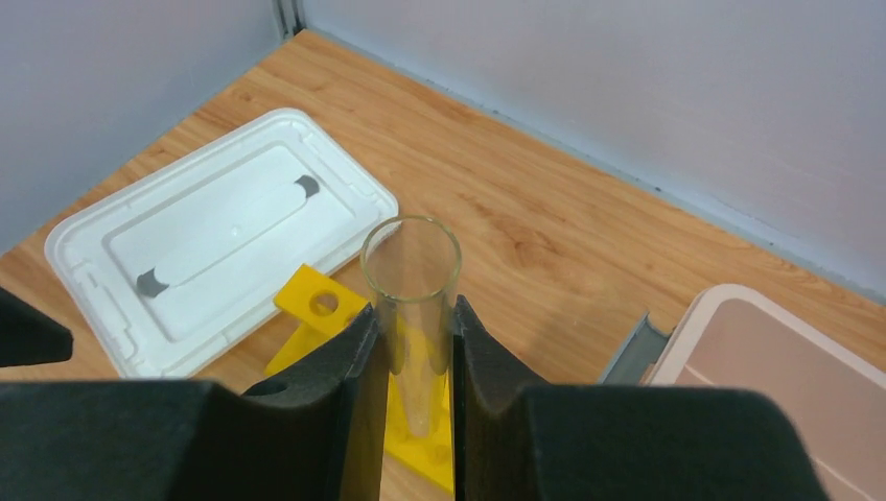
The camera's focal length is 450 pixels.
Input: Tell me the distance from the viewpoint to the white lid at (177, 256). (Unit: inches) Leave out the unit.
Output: 17.5
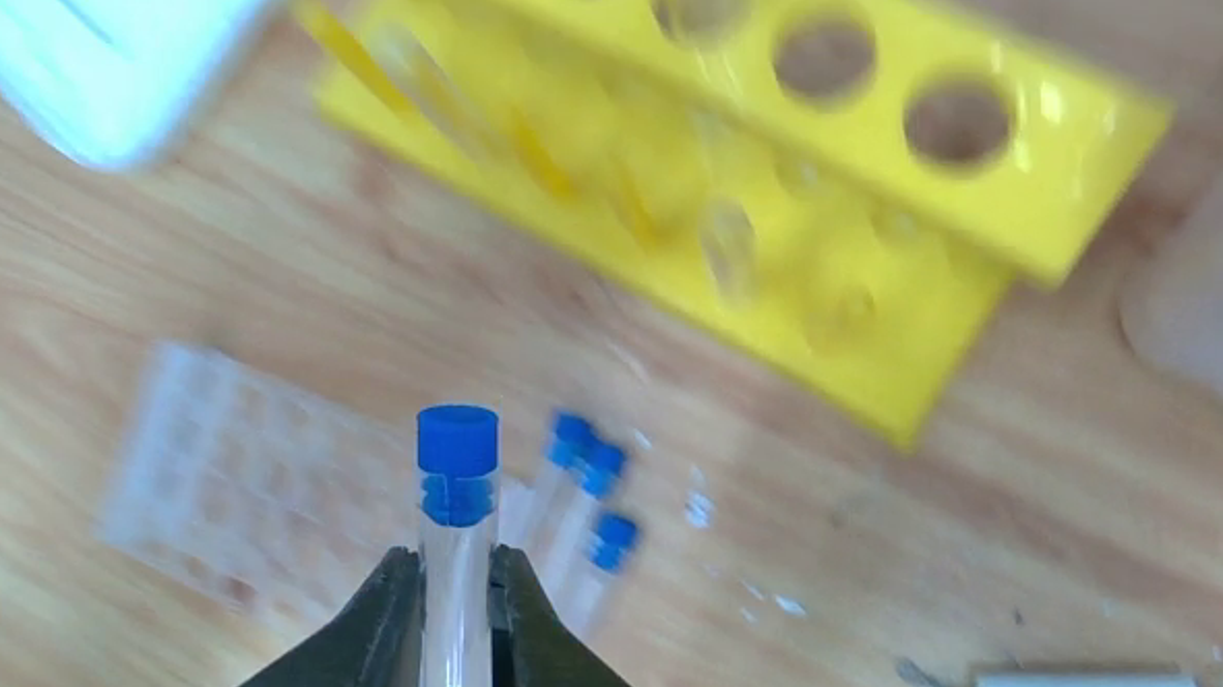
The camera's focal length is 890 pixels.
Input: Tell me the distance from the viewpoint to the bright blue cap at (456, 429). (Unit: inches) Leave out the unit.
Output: 5.2
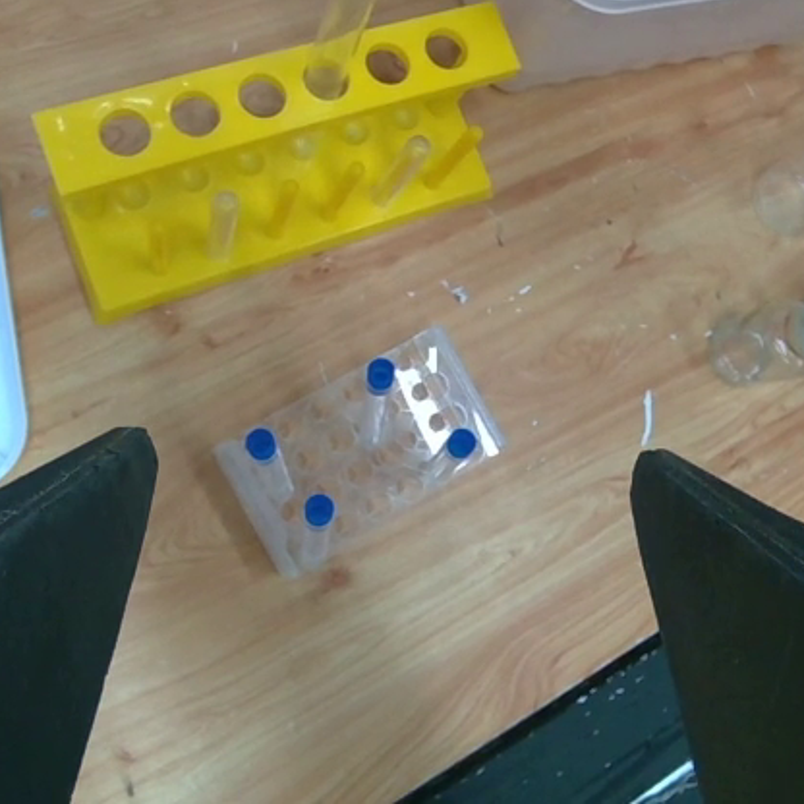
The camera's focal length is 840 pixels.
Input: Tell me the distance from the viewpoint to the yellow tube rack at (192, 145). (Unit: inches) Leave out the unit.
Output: 14.5
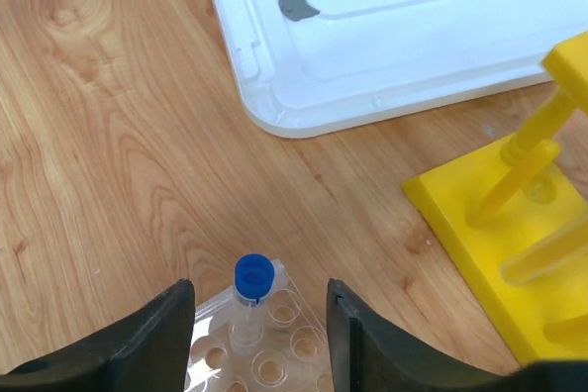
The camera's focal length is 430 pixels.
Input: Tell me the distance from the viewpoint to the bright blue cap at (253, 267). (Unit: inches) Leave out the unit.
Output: 5.3
